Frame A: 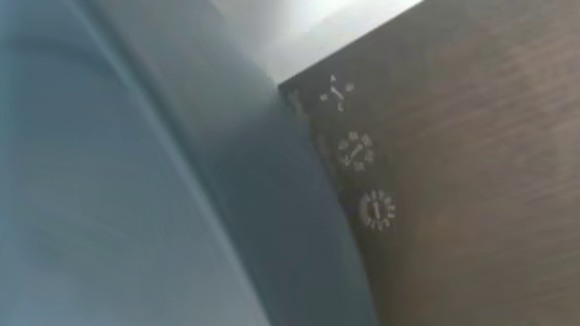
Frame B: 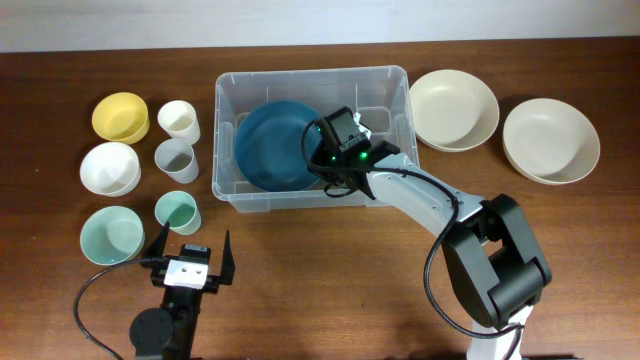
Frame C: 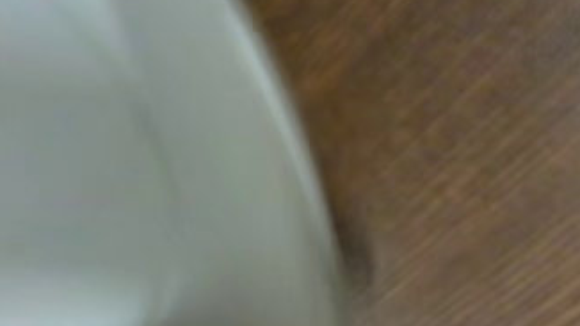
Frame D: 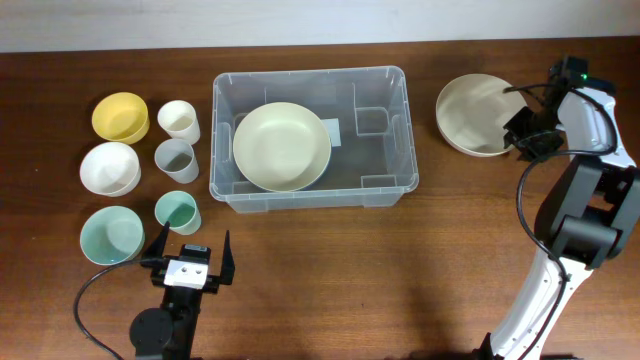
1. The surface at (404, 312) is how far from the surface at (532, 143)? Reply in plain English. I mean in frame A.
Straight line: 54 millimeters.
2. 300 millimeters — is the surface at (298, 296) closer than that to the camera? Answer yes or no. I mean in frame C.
yes
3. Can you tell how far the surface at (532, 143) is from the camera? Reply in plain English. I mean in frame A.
Close to 121 millimeters.
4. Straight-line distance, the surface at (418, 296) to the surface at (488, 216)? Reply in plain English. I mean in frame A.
Roughly 28 millimeters.
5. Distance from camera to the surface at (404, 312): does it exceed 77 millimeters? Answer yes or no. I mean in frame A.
yes
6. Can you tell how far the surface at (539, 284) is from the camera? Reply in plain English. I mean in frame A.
Its depth is about 123 millimeters.
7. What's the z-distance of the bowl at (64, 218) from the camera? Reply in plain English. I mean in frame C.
126 millimeters from the camera.
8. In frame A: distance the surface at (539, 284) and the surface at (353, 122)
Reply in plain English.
Straight line: 59 millimeters.
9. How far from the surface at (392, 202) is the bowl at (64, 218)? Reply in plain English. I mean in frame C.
roughly 68 millimeters
